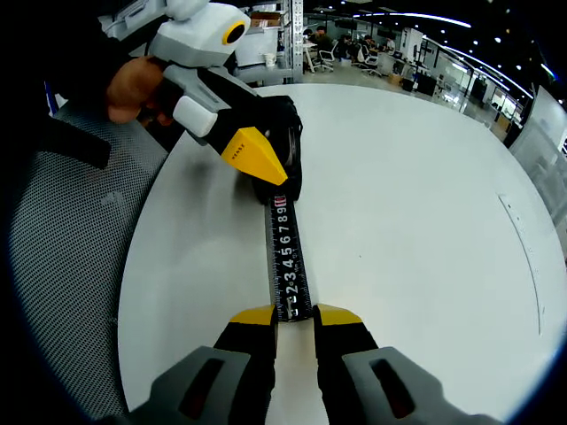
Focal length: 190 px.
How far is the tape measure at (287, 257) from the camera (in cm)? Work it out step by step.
Actual size ≈ 2.4 cm
Opposite edges: (268, 260), (301, 255)
Size in pixels = √((301 − 268)² + (260 − 255)²) = 33 px
Depth = focal length × actual size / size in pixels = 190 × 2.4 / 33 = 13.8 cm
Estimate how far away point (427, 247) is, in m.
0.146
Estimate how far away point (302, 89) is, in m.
0.386
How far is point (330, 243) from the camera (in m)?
0.154
